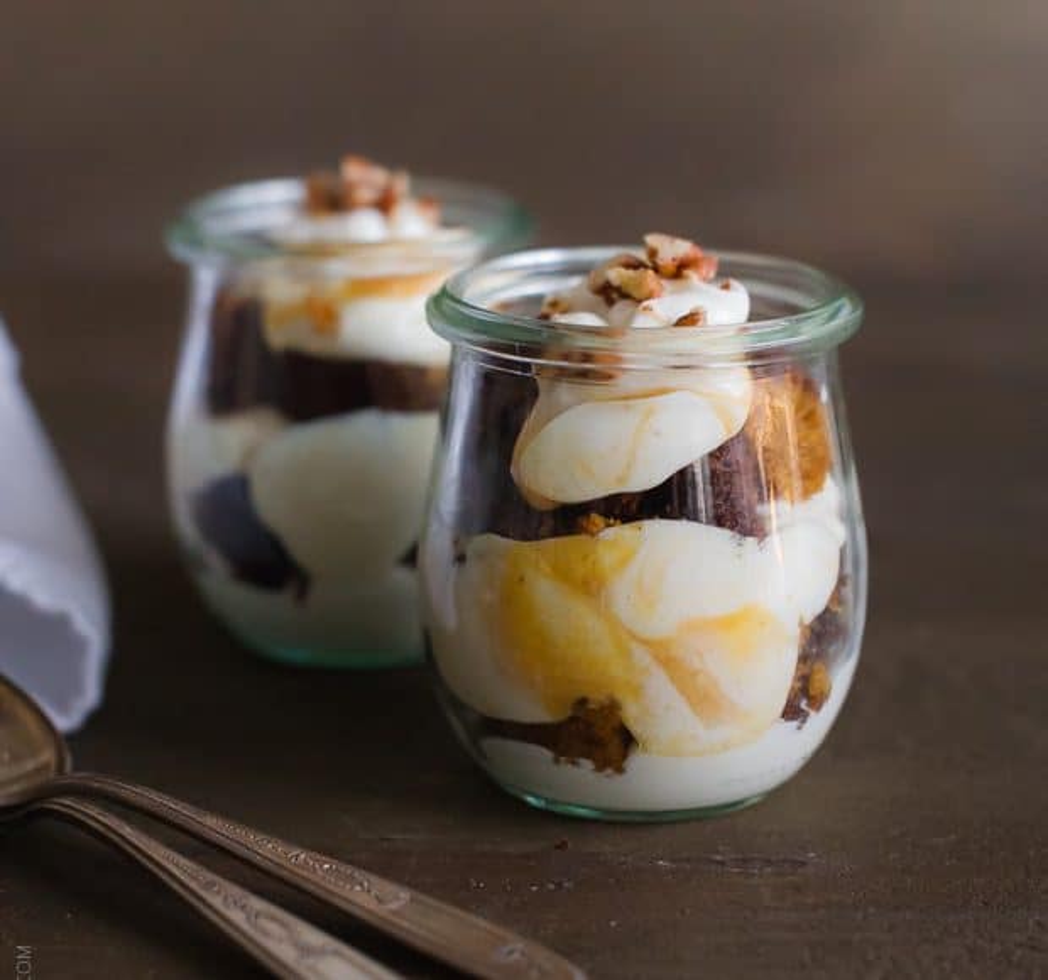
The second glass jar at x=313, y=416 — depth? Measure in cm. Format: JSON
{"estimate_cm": 44.7}
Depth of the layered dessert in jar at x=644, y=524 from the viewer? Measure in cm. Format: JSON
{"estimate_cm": 37.4}
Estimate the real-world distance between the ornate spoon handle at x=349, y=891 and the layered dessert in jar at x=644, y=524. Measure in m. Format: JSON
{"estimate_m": 0.070}
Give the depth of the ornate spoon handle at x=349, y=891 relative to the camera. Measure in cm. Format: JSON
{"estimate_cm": 36.2}
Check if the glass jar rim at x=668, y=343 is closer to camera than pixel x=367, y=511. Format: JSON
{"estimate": true}
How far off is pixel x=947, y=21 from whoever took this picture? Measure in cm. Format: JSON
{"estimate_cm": 63.5}
